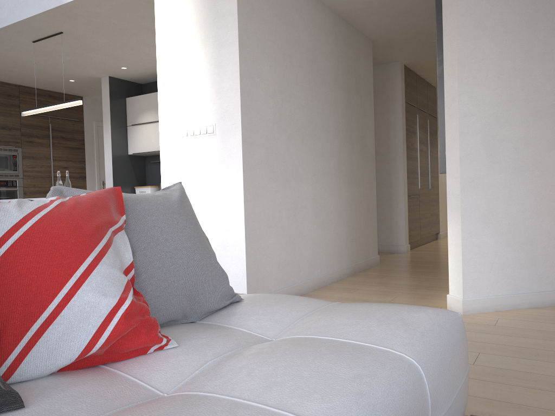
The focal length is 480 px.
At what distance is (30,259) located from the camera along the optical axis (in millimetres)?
1005

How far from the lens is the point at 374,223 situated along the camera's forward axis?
5.31 metres

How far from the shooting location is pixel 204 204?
3.38 meters

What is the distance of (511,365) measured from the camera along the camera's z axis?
215 centimetres

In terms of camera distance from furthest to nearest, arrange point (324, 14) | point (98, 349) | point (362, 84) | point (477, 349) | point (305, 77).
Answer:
1. point (362, 84)
2. point (324, 14)
3. point (305, 77)
4. point (477, 349)
5. point (98, 349)

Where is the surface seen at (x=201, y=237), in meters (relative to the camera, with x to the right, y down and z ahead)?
(-0.24, 0.09, 1.53)

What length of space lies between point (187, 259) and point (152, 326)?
1.01 feet

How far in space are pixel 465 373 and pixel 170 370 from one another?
2.96 feet

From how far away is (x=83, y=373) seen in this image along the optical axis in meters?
1.01

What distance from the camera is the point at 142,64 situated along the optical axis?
5.99 meters

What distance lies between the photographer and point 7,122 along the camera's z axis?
6673 millimetres

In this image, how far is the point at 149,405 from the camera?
861 mm

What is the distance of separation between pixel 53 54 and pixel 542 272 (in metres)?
5.36

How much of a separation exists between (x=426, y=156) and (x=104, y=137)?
4.68m

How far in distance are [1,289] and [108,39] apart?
4680 millimetres

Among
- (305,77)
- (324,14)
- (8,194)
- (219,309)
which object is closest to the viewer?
(219,309)

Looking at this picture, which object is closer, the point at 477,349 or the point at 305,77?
the point at 477,349

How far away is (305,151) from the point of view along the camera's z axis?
396 cm

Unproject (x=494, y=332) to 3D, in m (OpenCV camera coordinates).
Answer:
(1.20, 0.69, 2.65)

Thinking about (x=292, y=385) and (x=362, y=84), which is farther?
(x=362, y=84)

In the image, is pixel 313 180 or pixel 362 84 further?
pixel 362 84

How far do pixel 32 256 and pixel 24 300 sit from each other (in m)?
0.10

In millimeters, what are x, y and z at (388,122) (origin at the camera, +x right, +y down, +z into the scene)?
(1470, -1134, 6343)
